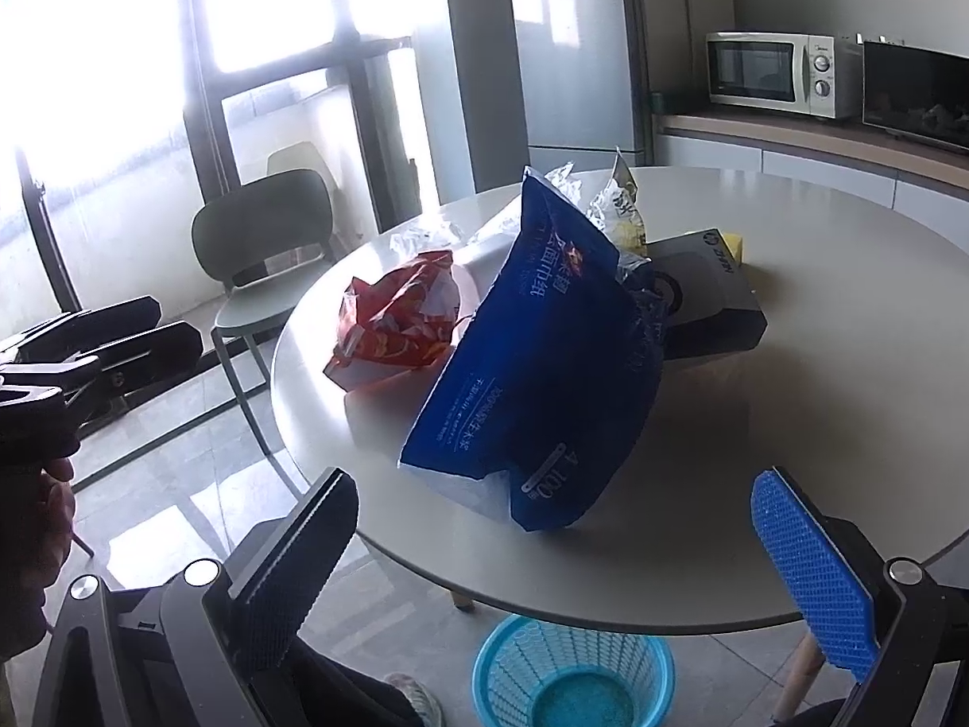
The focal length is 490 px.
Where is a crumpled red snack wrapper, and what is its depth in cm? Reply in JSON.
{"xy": [401, 320], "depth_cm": 29.8}
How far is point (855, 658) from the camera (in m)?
0.059
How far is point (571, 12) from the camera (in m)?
1.314
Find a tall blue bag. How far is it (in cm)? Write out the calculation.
Position in the image: (552, 351)
Endpoints: (469, 325), (652, 406)
Span in the image = sqrt((652 - 469)**2 + (406 - 325)**2) = 200 px
True span ~ 8.1 cm
Distance from the camera = focal length * true span / span in the image = 490 * 8.1 / 200 = 19.8 cm
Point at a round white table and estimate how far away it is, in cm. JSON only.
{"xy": [877, 344], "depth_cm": 30.9}
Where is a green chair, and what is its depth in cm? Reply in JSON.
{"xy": [265, 240], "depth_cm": 140.2}
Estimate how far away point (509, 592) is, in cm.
18.2
